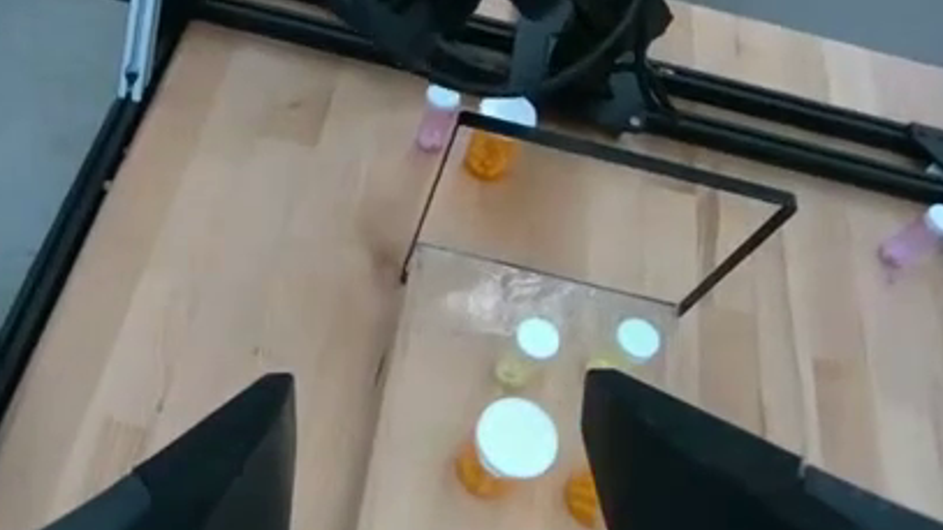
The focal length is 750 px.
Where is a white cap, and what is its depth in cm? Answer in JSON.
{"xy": [515, 429], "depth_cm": 41.1}
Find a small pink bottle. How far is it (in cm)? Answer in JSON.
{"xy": [937, 225], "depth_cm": 59.3}
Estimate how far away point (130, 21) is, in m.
0.610
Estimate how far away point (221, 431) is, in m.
0.085
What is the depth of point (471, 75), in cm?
66.8
